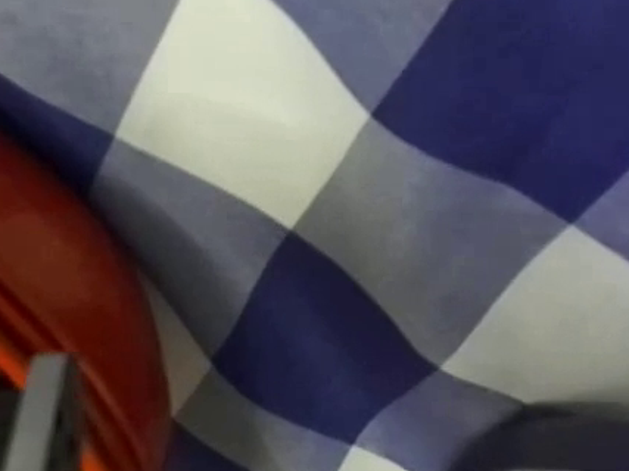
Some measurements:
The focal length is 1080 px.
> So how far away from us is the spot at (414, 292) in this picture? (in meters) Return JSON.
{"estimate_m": 0.222}
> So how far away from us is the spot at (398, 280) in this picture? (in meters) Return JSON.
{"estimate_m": 0.222}
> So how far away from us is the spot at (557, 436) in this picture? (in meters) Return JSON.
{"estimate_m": 0.214}
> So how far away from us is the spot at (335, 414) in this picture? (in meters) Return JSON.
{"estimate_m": 0.257}
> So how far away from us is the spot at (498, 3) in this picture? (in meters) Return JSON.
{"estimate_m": 0.175}
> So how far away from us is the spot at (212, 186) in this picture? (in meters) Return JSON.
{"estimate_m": 0.223}
